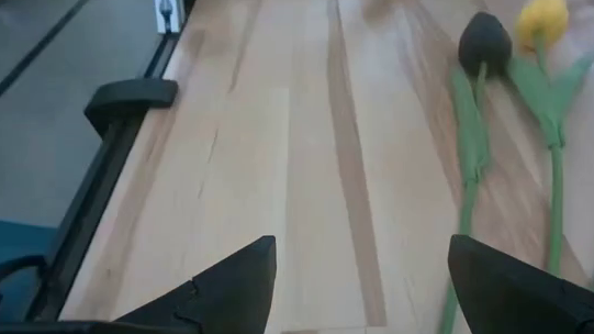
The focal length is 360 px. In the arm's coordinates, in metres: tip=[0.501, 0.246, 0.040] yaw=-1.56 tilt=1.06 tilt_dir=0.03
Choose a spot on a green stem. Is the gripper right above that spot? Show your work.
Green stem: pixel (556, 151)
Where the gripper would land: (359, 311)
Offset right in the picture ≈ 0.116 m
Offset up in the picture ≈ 0.089 m
Picture right, in the arm's axes = (cos(yaw), sin(yaw)) = (cos(-1.56), sin(-1.56)) = (0.011, -1.000)
Picture up, in the arm's axes = (-sin(yaw), cos(yaw)) = (1.000, 0.011)
Move = offset right × picture right + offset up × picture up = 0.116 × (0.011, -1.000) + 0.089 × (1.000, 0.011) = (0.090, -0.115) m
New position = tip + move = (0.501, 0.246) + (0.090, -0.115) = (0.591, 0.131) m
Distance to move = √(0.090² + (-0.115)²) = 0.146 m
Lined up (within 0.02 m)? 0.146 ≥ 0.02, so no
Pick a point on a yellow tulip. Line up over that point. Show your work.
Yellow tulip: pixel (544, 15)
Where the gripper would land: (359, 311)
Offset right in the picture ≈ 0.140 m
Offset up in the picture ≈ 0.197 m
Picture right, in the arm's axes = (cos(yaw), sin(yaw)) = (cos(-1.56), sin(-1.56)) = (0.011, -1.000)
Picture up, in the arm's axes = (-sin(yaw), cos(yaw)) = (1.000, 0.011)
Move = offset right × picture right + offset up × picture up = 0.140 × (0.011, -1.000) + 0.197 × (1.000, 0.011) = (0.199, -0.138) m
New position = tip + move = (0.501, 0.246) + (0.199, -0.138) = (0.700, 0.108) m
Distance to move = √(0.199² + (-0.138)²) = 0.242 m
Lined up already (within 0.02 m)? 0.242 ≥ 0.02, so no
